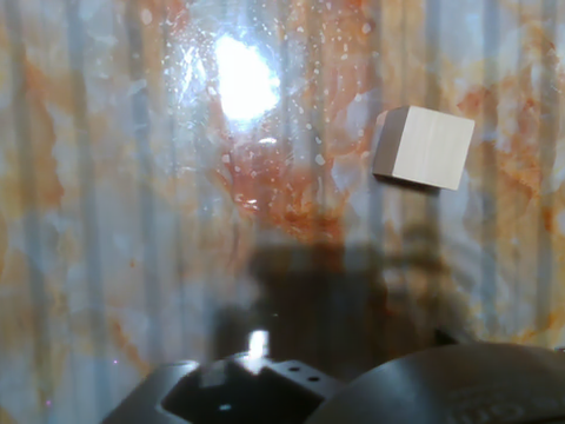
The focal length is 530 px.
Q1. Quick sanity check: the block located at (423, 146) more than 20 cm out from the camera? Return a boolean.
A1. true

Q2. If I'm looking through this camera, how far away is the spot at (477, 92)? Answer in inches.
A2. 16.6 in, roughly.

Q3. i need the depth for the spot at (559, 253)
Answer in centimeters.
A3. The depth is 44.3 cm.

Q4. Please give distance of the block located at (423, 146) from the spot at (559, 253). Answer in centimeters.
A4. ~16.4 cm

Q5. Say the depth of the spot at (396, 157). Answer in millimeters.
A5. Somewhere near 376 mm.

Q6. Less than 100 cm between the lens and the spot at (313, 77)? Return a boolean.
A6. true

